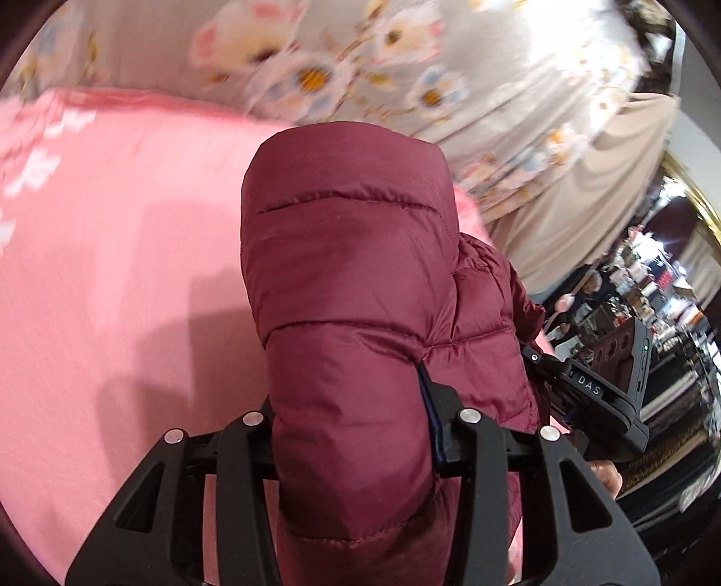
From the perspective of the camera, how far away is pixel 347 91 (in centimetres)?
49.6

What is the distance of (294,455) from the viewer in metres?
0.065

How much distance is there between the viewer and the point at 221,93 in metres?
0.385

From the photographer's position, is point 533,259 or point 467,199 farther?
point 533,259

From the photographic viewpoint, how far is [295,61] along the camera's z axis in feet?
1.228

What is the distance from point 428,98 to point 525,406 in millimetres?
687

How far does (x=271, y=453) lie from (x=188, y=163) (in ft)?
1.382

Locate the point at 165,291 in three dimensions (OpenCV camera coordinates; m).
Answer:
(-0.187, -0.001, 0.218)

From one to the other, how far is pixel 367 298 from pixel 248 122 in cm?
57.3

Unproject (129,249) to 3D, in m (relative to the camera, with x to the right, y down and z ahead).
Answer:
(-0.247, -0.045, 0.217)

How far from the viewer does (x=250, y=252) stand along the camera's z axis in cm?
9.8

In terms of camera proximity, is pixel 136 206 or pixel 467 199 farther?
pixel 467 199

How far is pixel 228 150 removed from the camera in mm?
381

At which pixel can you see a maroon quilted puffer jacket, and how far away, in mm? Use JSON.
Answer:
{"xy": [343, 279], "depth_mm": 84}

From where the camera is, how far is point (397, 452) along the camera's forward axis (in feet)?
0.221

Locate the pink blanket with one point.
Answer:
(113, 279)

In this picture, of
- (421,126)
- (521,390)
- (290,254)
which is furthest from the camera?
(421,126)

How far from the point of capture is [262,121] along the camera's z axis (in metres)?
0.499

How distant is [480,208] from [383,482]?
0.966 metres
